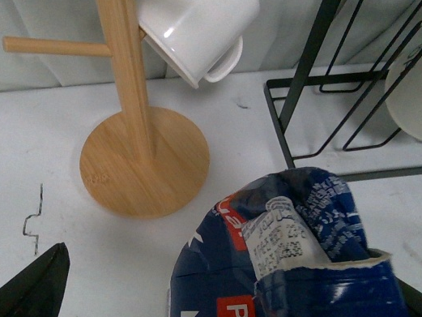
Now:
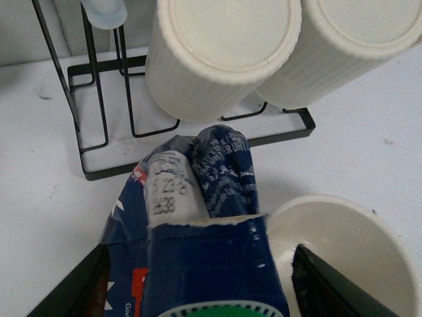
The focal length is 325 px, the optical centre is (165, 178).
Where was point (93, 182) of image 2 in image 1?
hidden
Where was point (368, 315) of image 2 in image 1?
on the gripper
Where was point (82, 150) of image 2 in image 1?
[292, 158]
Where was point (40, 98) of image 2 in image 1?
[239, 107]
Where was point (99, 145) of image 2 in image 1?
[304, 155]
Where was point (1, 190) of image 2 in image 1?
[217, 186]
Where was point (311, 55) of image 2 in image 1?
out of view
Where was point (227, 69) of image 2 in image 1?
out of view
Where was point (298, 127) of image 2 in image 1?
out of view
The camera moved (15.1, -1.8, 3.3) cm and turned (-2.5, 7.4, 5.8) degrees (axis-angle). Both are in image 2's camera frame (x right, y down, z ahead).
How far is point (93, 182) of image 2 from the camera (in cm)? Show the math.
In image 1: hidden, so can't triangulate
Estimated depth ≈ 28.6 cm
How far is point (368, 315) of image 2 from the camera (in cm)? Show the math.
In image 1: it moves with the camera, so can't triangulate
Estimated depth ≈ 6.9 cm
